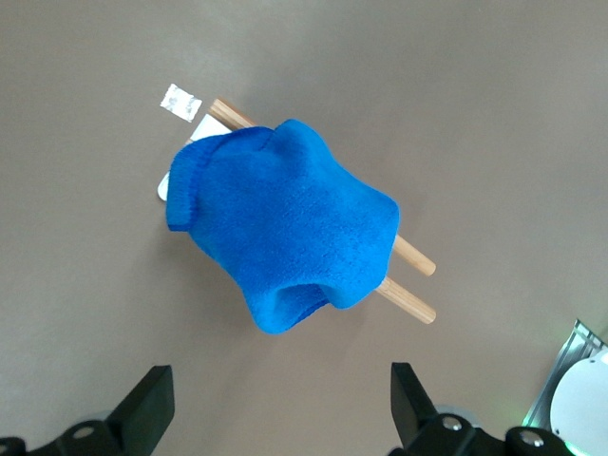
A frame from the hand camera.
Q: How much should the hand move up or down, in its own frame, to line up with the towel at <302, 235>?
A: up by 5.7 centimeters
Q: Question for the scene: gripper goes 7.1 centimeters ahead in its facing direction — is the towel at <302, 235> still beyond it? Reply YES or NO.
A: NO
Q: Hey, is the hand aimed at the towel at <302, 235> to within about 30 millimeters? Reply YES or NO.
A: NO
